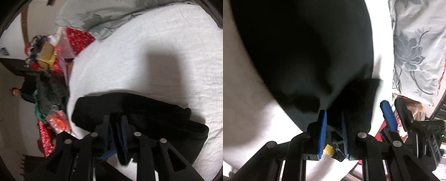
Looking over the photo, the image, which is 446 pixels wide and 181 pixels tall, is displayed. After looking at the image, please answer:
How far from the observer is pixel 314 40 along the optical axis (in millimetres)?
107

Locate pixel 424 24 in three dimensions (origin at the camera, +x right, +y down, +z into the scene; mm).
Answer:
(301, -212, 245)

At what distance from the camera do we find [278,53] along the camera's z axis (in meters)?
0.084

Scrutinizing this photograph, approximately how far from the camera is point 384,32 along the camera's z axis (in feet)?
0.865

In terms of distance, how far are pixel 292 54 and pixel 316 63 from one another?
3.1 centimetres

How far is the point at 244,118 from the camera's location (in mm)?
79

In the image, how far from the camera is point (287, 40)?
0.279 ft

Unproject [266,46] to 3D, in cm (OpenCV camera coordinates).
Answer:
(-5.4, -3.4, 7.4)

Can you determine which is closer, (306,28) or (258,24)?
(258,24)

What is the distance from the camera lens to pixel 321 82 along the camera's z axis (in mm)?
133

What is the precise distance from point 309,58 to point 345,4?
0.286 feet

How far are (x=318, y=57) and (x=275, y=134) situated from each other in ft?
0.325

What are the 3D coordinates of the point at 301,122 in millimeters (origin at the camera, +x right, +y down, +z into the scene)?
(-40, 40, 134)

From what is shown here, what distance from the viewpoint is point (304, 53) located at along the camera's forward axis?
0.103 meters

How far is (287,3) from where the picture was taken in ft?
0.224

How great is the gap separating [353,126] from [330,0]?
0.131 meters

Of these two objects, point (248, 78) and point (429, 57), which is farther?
point (429, 57)

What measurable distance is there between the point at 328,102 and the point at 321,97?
0.017 metres

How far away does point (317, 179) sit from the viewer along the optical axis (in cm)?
23.5

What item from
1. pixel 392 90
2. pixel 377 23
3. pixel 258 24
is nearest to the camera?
pixel 258 24

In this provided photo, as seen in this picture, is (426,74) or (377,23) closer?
(377,23)

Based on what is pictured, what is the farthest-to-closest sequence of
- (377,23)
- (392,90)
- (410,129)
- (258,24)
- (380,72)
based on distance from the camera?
(392,90)
(380,72)
(377,23)
(410,129)
(258,24)

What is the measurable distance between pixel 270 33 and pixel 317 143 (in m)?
0.089
